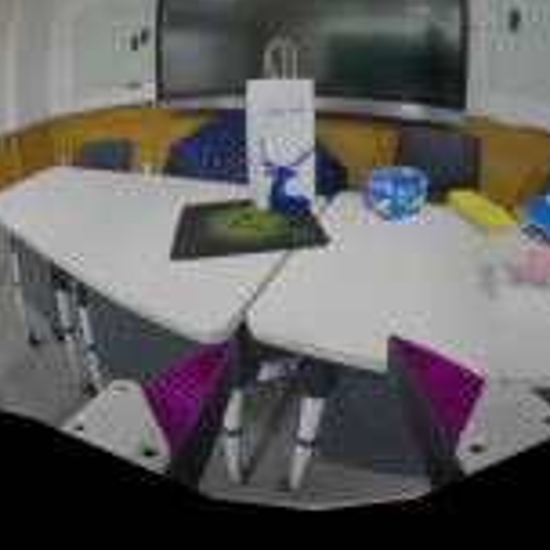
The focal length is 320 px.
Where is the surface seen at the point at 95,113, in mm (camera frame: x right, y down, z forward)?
(-1708, -1358, 2270)

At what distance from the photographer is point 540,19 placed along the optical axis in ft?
2.339

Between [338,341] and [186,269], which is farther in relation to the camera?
[186,269]

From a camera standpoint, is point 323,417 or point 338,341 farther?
point 323,417

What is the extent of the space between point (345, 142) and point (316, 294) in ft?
4.711

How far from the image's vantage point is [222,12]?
134.5 cm

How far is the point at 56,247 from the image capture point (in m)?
0.595

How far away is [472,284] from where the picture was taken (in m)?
0.445

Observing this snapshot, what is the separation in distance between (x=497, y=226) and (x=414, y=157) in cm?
84.2

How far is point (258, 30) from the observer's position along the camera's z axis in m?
1.343

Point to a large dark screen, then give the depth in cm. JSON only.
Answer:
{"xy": [312, 9], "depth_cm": 116.3}

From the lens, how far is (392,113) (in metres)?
1.342

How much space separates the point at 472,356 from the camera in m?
0.333

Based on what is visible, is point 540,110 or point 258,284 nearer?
point 258,284

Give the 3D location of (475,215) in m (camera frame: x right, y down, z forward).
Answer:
(0.439, -0.118, 0.587)

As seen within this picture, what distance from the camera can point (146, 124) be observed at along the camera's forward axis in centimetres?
211.2

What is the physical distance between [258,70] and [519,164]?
1565 millimetres

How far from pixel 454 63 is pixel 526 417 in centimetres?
162.2
